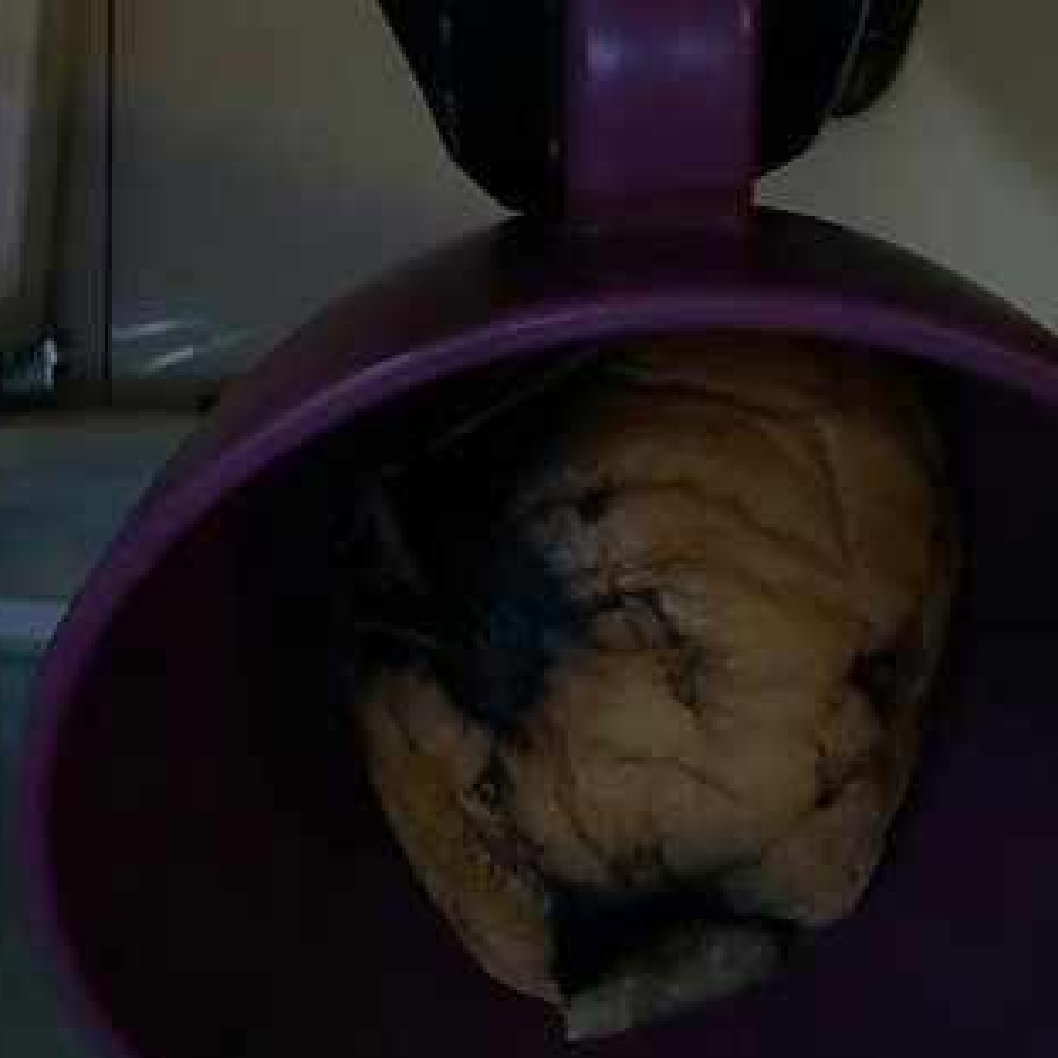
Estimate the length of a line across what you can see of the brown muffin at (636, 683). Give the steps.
True size ≈ 5.3 cm
Endpoints: (368, 764), (951, 589)
Size in the image = √((951 − 368)² + (764 − 589)²) = 609 px
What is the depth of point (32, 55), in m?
0.63
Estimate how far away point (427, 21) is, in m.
0.08
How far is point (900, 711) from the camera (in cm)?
11.1
